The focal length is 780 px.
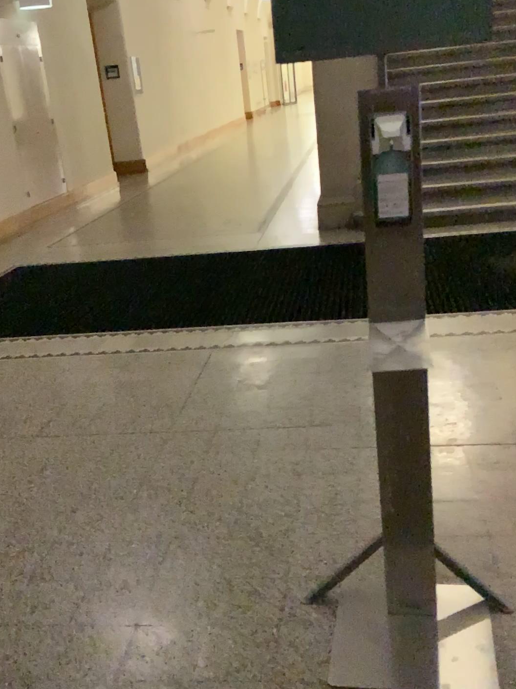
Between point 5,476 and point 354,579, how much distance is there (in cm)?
151

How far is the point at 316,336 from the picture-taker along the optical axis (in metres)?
4.24

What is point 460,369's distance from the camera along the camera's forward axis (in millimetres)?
3578

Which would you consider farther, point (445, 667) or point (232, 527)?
point (232, 527)

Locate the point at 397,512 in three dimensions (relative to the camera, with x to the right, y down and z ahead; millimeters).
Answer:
(363, 437, 2023)

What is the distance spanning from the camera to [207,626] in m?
2.10

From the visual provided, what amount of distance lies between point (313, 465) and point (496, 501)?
68 cm

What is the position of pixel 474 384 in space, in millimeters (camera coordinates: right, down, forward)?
(953, 175, 3413)

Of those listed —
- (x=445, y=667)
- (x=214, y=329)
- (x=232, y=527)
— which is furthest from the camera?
(x=214, y=329)

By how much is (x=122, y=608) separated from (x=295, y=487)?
31.2 inches

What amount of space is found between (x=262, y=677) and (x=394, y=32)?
1556 millimetres

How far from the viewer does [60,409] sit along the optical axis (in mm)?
3624

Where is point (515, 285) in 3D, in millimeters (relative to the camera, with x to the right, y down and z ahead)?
(1543, -355, 4645)

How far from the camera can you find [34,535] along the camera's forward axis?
2.62 meters

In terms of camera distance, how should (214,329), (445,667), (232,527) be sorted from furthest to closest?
(214,329) > (232,527) > (445,667)

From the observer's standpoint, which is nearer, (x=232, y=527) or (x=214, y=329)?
(x=232, y=527)

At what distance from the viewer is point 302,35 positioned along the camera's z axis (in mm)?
1789

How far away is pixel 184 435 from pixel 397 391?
5.15ft

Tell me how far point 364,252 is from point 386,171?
8.5 inches

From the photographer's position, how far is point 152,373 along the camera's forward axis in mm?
3972

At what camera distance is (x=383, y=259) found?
1746mm

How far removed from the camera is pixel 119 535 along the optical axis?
258 cm
